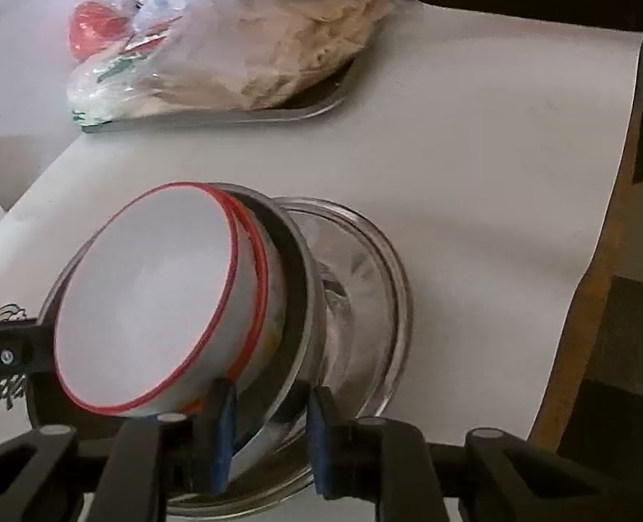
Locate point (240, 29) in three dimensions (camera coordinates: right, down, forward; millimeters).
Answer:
(-59, -178, 379)

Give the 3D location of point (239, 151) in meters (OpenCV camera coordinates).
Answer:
(-0.059, -0.081, 0.382)

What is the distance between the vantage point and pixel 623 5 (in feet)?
2.367

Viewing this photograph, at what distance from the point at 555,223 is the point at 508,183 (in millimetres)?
40

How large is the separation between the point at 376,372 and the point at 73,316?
0.112 metres

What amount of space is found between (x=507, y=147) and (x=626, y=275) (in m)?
0.758

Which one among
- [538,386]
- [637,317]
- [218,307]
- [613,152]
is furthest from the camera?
[637,317]

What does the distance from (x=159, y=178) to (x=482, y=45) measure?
27.1 cm

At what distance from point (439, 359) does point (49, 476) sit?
18.3 cm

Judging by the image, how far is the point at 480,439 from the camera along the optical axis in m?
0.089

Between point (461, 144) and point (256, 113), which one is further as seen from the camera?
point (256, 113)

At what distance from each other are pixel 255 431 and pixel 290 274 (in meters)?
0.048

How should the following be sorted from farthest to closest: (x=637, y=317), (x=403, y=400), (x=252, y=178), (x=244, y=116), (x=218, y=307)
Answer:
(x=637, y=317)
(x=244, y=116)
(x=252, y=178)
(x=403, y=400)
(x=218, y=307)

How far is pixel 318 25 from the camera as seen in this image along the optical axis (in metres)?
0.369

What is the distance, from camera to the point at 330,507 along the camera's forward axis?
0.200 m

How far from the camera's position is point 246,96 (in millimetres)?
379

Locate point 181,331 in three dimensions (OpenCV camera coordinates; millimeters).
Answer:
(-39, 20, 144)

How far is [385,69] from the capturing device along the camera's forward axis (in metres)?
0.387

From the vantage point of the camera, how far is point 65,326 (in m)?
0.168

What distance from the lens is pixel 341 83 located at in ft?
1.223

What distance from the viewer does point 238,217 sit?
0.161 metres

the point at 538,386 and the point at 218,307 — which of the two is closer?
the point at 218,307

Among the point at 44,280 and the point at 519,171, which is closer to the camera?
the point at 519,171
